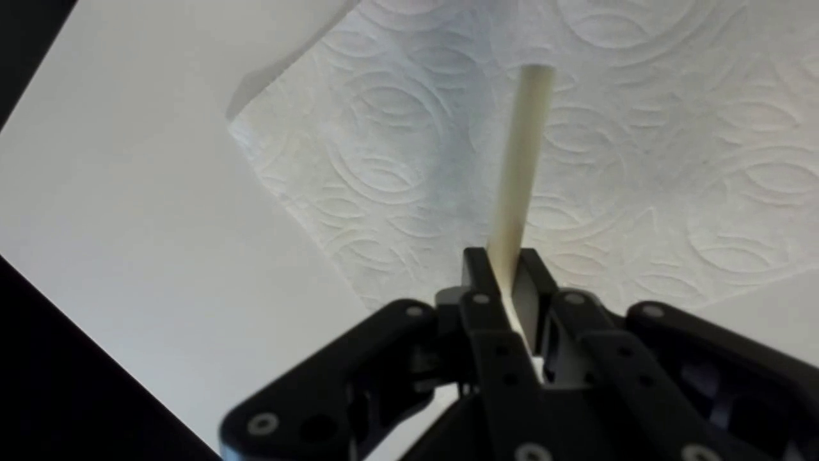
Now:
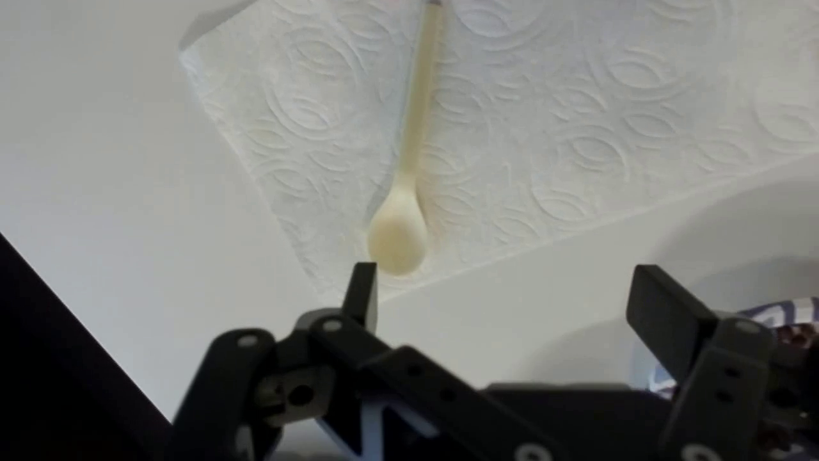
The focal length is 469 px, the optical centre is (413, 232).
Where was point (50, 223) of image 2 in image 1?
[122, 314]
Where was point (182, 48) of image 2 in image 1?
[229, 118]
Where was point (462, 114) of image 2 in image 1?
[584, 153]
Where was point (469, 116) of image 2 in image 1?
[595, 155]
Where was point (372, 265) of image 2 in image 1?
on the gripper
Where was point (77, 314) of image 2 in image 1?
[162, 401]
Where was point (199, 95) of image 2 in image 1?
[256, 167]
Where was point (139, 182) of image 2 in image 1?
[204, 267]
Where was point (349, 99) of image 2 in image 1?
[432, 152]
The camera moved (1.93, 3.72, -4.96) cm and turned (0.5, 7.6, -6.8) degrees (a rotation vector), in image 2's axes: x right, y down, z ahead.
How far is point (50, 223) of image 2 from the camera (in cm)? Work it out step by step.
Same point in image 1: (122, 314)
Lens distortion: small
With the camera's turn undone = (122, 314) rotated by (-0.5, -7.6, 6.8) degrees = (18, 284)
Parallax in y = 284 - 223 = 61 px
Pixels from centre = 284 - 232 = 52 px
Depth = (focal length · move down - pixels from centre · move ahead) / parallax = (469 · 3.72 - 52 · (-4.96)) / 61 = (1744.68 - (-257.92)) / 61 = 2002.6 / 61 = 32.8 cm
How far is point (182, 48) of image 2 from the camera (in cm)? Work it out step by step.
Same point in image 1: (229, 118)
Lens distortion: small
With the camera's turn undone = (229, 118) rotated by (-0.5, -7.6, 6.8) degrees = (169, 89)
Parallax in y = 89 - 48 = 41 px
Pixels from centre = 89 - 232 = -143 px
Depth = (focal length · move down - pixels from centre · move ahead) / parallax = (469 · 3.72 - (-143) · (-4.96)) / 41 = (1744.68 - 709.28) / 41 = 1035.4 / 41 = 25.3 cm
